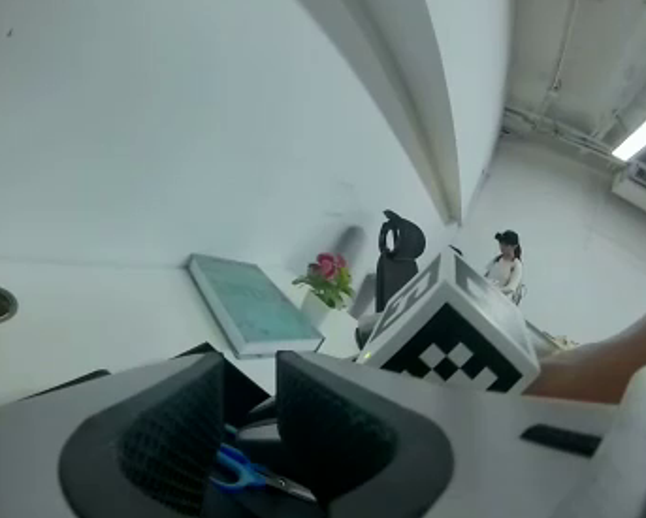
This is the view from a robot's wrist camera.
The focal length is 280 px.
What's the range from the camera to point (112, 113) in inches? about 10.4 in
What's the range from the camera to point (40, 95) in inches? about 7.2 in
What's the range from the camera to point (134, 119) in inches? about 11.6 in
